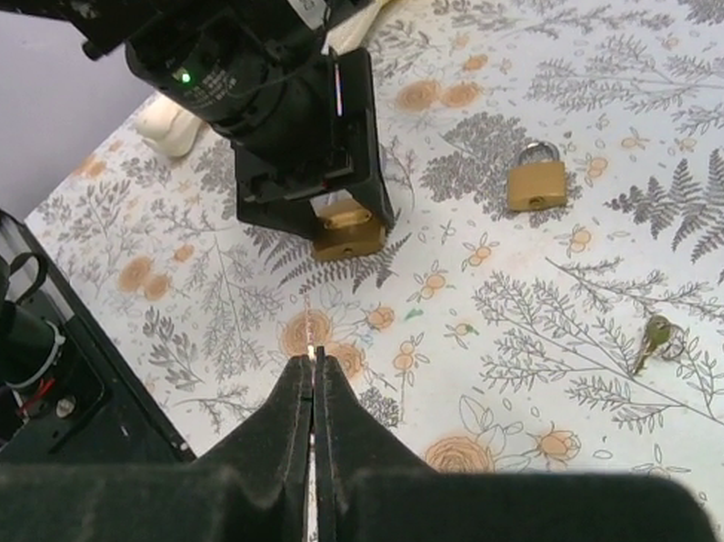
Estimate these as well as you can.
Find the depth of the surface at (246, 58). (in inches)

11.5 inches

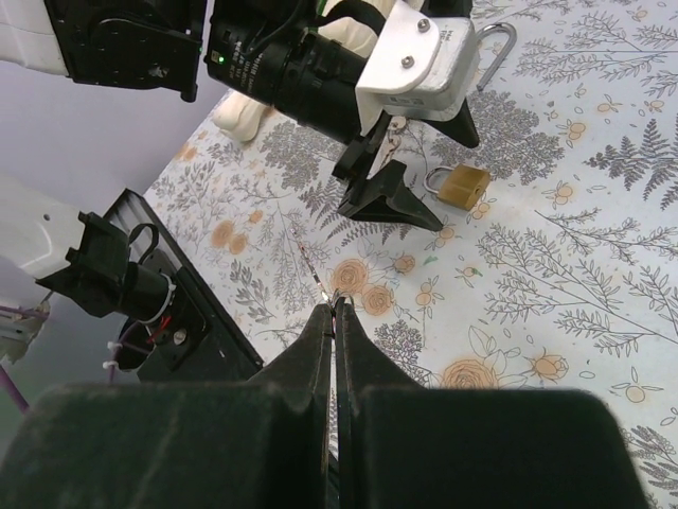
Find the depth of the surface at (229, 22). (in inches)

9.7 inches

